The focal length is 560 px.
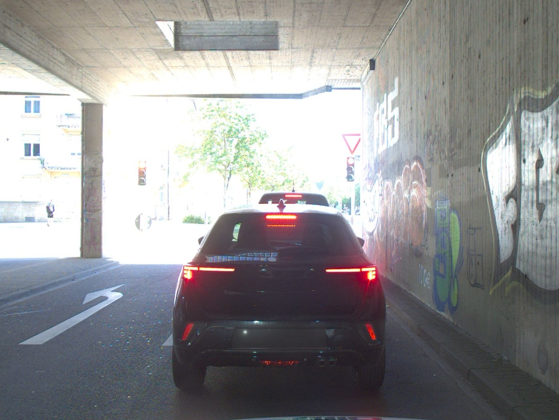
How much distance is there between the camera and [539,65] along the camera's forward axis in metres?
4.82

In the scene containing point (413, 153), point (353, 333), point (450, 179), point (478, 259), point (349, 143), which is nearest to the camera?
point (353, 333)

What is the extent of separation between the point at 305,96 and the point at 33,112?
37733 mm

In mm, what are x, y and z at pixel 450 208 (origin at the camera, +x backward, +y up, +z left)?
(-7464, 13, -2296)

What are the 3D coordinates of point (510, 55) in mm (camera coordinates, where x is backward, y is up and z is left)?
(-5431, 1445, -2271)

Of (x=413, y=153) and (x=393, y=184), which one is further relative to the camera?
(x=393, y=184)

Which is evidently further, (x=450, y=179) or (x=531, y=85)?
(x=450, y=179)

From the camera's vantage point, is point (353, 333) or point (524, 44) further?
point (524, 44)

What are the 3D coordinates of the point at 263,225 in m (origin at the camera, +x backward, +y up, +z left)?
(-4.85, -0.13, 0.14)

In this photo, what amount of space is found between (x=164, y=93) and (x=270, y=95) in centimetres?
323

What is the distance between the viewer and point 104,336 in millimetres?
6801

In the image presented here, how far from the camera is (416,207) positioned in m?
9.28

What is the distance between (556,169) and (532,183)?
0.47 m

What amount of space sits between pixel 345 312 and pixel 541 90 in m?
2.54

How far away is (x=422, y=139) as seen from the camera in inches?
353

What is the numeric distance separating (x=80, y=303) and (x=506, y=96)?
6.77 meters

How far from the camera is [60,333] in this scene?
22.7 ft

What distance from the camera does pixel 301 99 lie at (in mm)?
17632

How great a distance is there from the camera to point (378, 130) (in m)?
13.1

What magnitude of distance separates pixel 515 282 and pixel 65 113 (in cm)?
4784

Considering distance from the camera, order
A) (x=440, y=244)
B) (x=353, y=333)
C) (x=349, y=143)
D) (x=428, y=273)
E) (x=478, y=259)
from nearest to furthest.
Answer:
(x=353, y=333)
(x=478, y=259)
(x=440, y=244)
(x=428, y=273)
(x=349, y=143)

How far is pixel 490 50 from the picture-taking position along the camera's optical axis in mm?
6010

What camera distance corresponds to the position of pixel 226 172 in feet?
193
